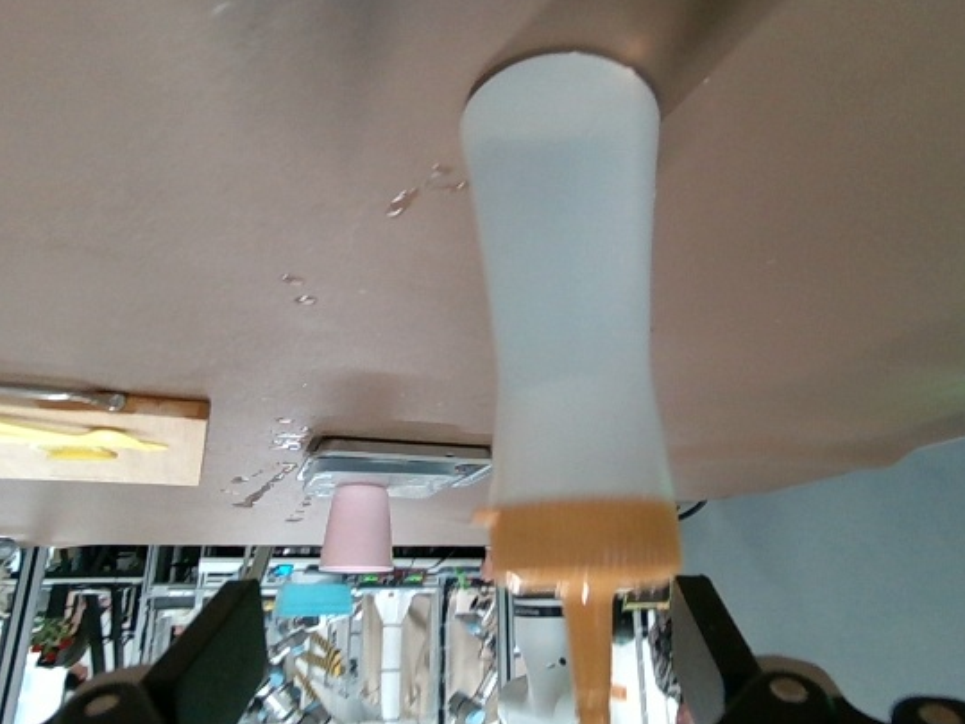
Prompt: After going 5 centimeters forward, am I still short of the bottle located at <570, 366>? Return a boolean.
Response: False

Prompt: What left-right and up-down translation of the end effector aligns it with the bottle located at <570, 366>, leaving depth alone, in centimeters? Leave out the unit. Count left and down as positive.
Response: -2.6, -4.7

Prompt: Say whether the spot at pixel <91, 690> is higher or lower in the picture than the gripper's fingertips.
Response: Lower

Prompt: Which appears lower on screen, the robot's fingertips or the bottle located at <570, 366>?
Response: The robot's fingertips

